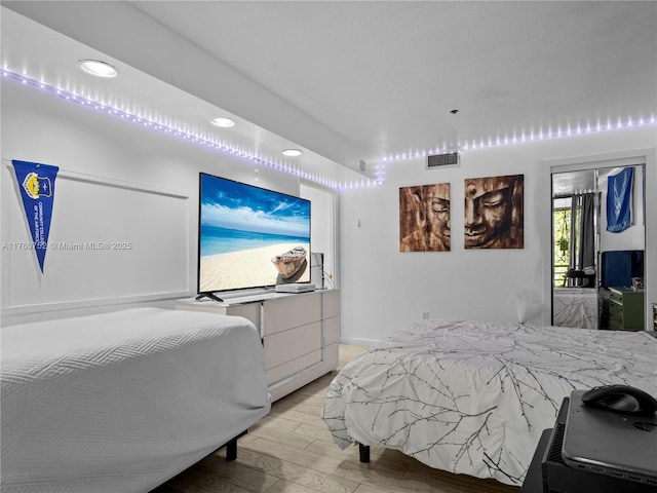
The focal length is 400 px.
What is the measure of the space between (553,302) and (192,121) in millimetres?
3879

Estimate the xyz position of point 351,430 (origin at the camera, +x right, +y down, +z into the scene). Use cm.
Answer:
(13, 102, 218)

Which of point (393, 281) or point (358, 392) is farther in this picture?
point (393, 281)

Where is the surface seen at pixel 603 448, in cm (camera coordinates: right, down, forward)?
(40, 29, 57)

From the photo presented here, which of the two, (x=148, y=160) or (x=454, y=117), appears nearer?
(x=148, y=160)

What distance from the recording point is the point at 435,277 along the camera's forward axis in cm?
474

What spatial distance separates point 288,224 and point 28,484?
3.00m

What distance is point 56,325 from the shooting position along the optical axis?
1.83 m

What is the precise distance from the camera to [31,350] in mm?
1384

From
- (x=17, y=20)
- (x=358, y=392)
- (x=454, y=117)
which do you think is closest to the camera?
(x=17, y=20)

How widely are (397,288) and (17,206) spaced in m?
3.88

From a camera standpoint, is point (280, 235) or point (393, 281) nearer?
point (280, 235)

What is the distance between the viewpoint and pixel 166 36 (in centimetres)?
216

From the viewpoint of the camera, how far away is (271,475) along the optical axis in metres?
2.16

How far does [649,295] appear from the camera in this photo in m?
3.74

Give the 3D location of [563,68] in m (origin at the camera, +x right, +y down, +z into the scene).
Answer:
(1.55, -1.18, 2.62)

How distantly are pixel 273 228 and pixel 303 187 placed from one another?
90.6 inches

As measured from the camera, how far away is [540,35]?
2221mm

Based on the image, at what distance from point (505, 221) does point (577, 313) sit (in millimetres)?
1175

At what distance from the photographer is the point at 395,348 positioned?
2.38 meters

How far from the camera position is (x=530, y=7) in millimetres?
1984

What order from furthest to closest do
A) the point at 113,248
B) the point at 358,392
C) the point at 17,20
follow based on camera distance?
the point at 113,248 → the point at 358,392 → the point at 17,20

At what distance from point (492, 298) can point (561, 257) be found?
0.81m
